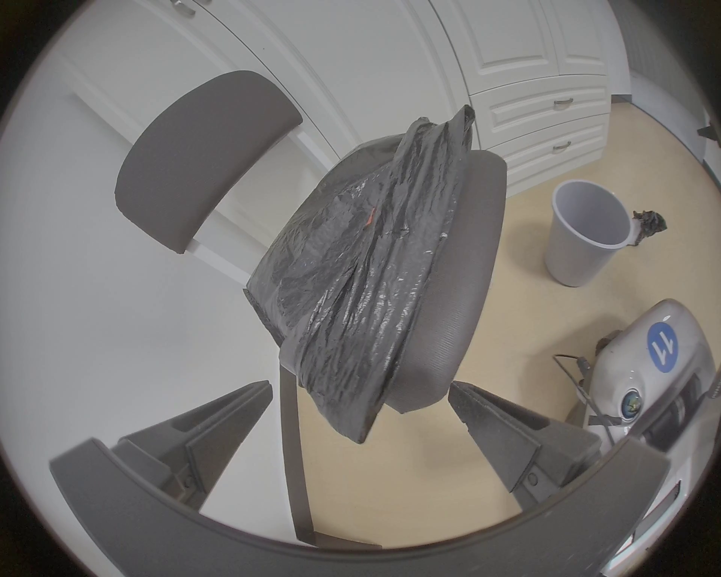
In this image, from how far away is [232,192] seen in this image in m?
0.48

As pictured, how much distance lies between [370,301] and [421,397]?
0.321ft

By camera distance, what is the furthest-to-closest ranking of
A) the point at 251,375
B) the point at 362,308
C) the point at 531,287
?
the point at 251,375, the point at 531,287, the point at 362,308

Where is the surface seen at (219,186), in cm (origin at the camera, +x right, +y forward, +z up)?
(-24.3, 27.1, 18.0)

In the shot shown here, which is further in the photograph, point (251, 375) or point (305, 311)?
point (251, 375)

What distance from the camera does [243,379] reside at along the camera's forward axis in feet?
1.94

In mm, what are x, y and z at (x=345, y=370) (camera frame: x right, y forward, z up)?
(-10, 136, -59)

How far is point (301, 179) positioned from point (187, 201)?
0.33 metres

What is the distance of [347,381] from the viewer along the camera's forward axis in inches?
5.17

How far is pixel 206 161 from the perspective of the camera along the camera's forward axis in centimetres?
24.0

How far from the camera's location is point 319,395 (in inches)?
5.40

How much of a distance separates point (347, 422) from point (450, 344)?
0.11 metres

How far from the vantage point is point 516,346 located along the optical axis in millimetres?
441

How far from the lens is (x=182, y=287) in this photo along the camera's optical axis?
511 millimetres

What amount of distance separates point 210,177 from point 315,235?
0.741 ft

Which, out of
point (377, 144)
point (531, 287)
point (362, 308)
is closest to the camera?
point (362, 308)

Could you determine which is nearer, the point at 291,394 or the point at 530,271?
the point at 530,271

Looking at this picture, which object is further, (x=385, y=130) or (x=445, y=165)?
(x=385, y=130)

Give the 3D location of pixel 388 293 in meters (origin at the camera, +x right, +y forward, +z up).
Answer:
(0.022, 0.144, -0.003)

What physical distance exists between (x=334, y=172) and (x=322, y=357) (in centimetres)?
33.9

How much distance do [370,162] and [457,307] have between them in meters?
0.27

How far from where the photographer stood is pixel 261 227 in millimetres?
598

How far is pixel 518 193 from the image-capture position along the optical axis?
1.990 ft
